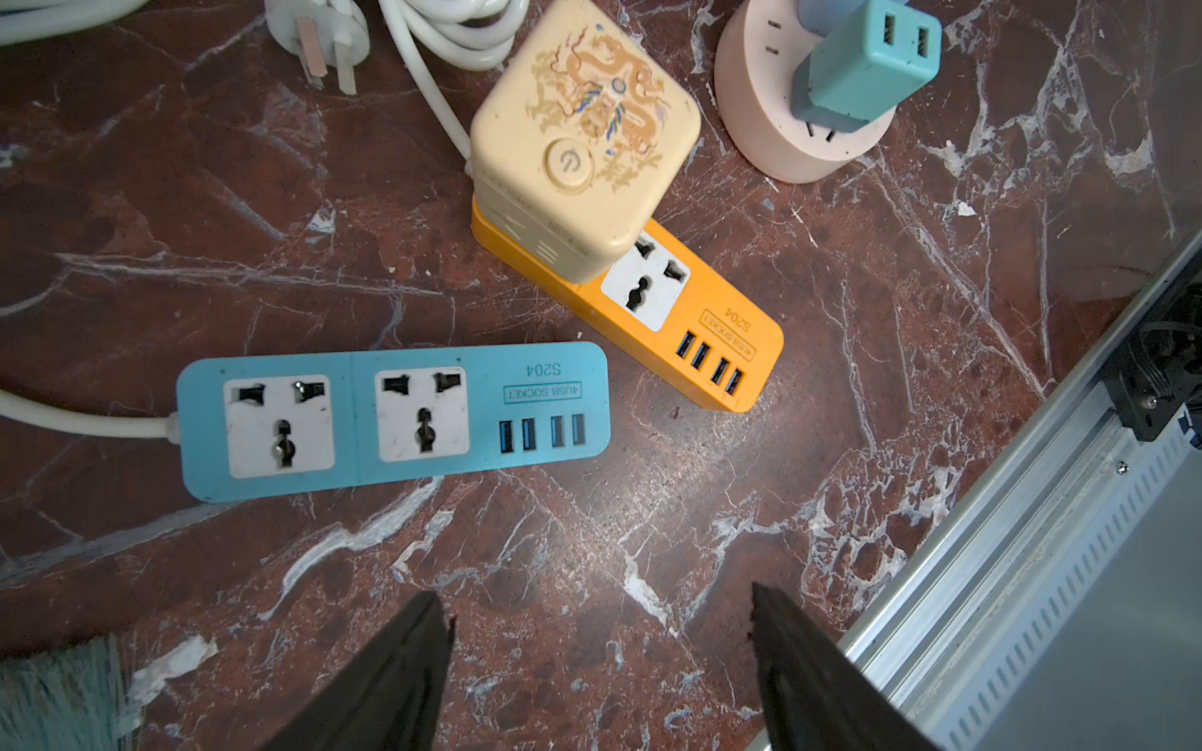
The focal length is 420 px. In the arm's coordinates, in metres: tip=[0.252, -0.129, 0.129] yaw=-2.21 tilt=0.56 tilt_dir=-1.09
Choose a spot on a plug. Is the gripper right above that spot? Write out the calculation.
Plug: pixel (319, 29)
Where the gripper would land: (535, 488)
Gap right in the image ~ -0.088 m
Gap up in the image ~ 0.179 m
Image right, in the arm's axes = (cos(yaw), sin(yaw)) = (cos(-2.21), sin(-2.21)) = (-0.597, -0.803)
Image up, in the arm's axes = (-sin(yaw), cos(yaw)) = (0.803, -0.597)
Move = gap right * image right + gap up * image up = -0.088 * (-0.597, -0.803) + 0.179 * (0.803, -0.597) = (0.196, -0.036) m
New position = tip + move = (0.252, -0.129) + (0.196, -0.036) = (0.448, -0.165) m
Length of the move = sqrt(0.196**2 + (-0.036)**2) = 0.199 m
Lined up (within 0.02 m)? 0.199 >= 0.02, so no
